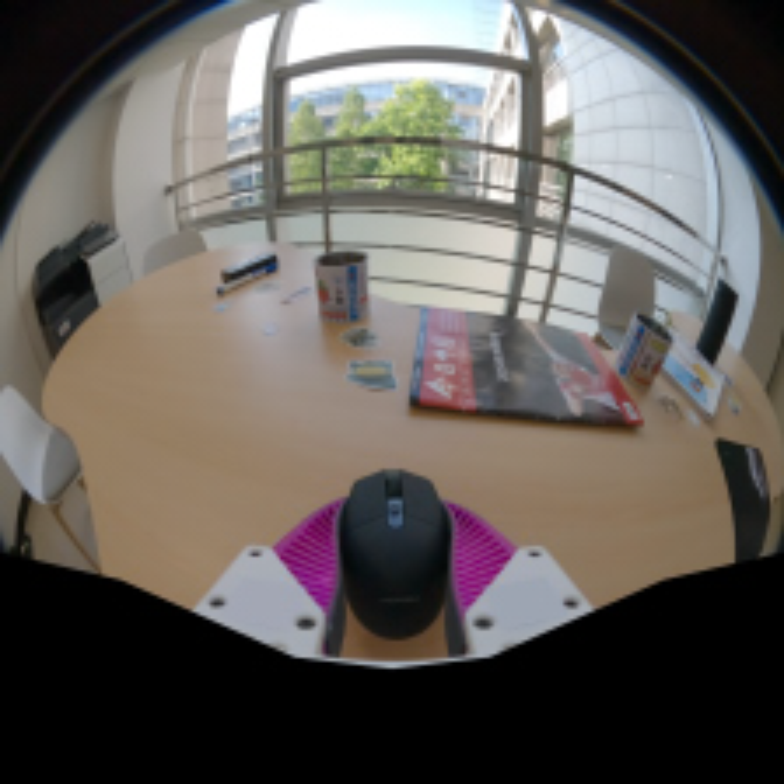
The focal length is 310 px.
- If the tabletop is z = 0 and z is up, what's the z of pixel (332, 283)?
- approx. 6.0 centimeters
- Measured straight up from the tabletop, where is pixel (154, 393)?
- approx. 0.0 centimeters
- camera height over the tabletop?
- approx. 20.8 centimeters
